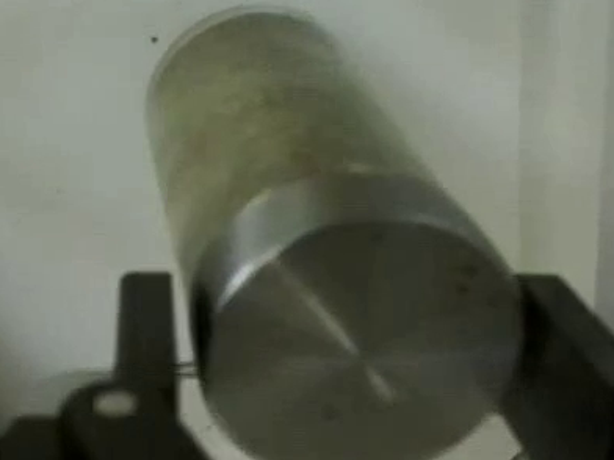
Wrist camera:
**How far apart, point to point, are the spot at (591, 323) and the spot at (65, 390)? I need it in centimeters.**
15.5 cm

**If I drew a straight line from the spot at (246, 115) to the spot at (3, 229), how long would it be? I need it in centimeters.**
8.4 cm

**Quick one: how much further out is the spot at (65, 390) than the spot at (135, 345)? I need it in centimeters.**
13.5 cm

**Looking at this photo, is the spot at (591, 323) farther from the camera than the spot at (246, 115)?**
nope

